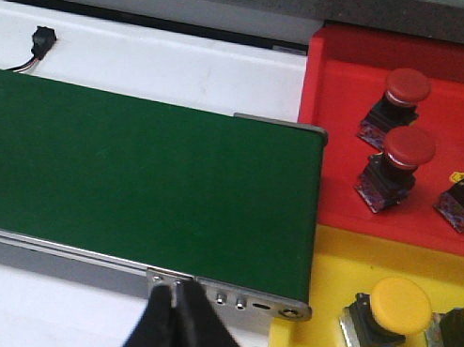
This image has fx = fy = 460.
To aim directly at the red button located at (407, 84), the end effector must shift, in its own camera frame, up.
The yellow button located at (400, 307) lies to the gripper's right.
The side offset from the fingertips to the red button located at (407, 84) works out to 19.4 cm to the right.
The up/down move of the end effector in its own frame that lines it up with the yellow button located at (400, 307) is 9.9 cm down.
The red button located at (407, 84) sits 39.7 cm from the camera.
